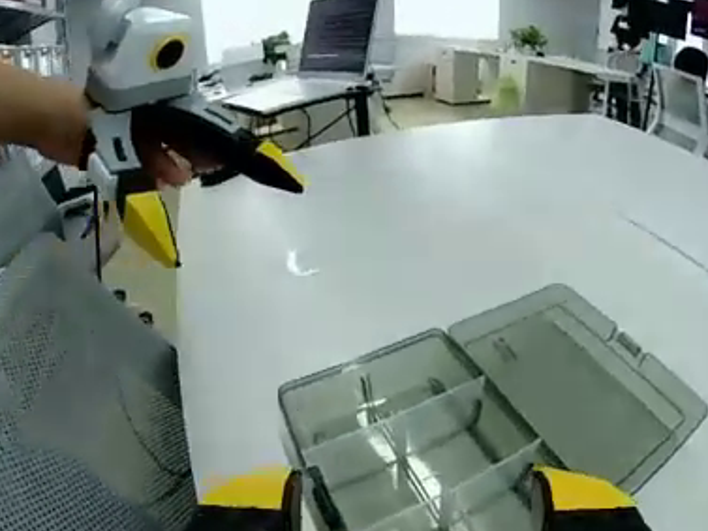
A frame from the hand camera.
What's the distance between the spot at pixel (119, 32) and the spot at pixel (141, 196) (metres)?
0.118 metres
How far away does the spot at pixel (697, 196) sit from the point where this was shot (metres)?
0.528 metres
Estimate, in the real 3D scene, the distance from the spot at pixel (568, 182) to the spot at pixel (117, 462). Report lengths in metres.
0.683 metres
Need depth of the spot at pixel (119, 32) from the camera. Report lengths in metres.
0.193 metres
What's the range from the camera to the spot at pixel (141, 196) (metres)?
0.206 metres
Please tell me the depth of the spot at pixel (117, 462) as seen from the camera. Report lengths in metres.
0.213 metres
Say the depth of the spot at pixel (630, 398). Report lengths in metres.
0.211 metres
